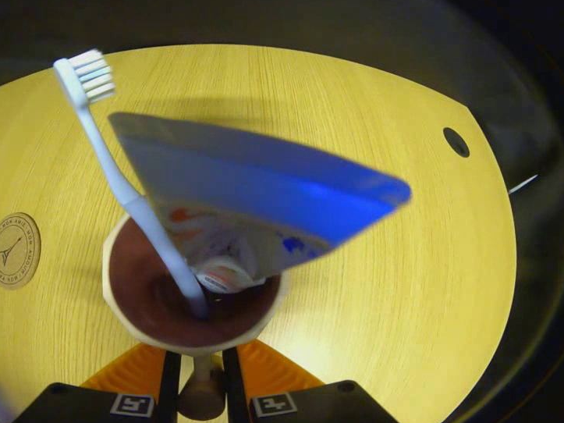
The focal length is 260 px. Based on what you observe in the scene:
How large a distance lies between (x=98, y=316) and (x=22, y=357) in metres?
0.14

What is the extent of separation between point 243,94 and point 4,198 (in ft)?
1.06

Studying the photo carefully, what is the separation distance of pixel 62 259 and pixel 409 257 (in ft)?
1.09

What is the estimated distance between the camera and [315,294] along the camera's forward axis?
0.20 m

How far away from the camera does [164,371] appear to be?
74 mm

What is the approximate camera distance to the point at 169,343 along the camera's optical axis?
0.08 m

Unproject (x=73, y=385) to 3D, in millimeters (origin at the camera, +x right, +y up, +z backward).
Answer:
(-174, -194, -117)

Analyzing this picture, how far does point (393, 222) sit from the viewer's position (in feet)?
0.76

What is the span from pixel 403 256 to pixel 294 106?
20.5cm

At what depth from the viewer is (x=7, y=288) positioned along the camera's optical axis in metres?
0.13

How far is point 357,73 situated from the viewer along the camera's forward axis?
0.31 meters

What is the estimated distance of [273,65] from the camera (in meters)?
0.28

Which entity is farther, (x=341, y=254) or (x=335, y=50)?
(x=335, y=50)

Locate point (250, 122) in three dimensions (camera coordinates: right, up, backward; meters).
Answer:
(-0.027, 0.101, -0.240)

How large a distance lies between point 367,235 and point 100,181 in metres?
0.26

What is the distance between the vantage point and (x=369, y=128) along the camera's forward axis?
267 millimetres

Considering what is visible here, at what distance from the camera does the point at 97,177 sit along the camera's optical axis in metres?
0.19

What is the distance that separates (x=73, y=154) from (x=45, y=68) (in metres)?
0.30

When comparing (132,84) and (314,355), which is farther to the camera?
(132,84)

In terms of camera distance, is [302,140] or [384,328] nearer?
[384,328]

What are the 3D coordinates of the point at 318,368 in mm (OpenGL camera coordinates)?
(45, -148, -177)
